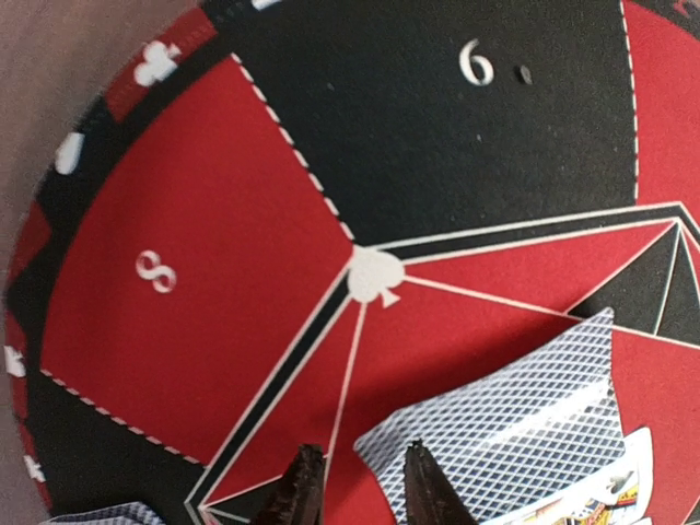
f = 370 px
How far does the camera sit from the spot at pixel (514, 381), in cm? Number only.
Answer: 9.4
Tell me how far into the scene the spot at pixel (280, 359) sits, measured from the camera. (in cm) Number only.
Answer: 10.1
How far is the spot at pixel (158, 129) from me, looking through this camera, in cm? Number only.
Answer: 9.2
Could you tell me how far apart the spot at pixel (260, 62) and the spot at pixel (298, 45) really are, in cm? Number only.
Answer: 1.2
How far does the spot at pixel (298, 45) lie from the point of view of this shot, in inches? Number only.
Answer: 3.5
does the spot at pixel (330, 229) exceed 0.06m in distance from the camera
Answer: yes
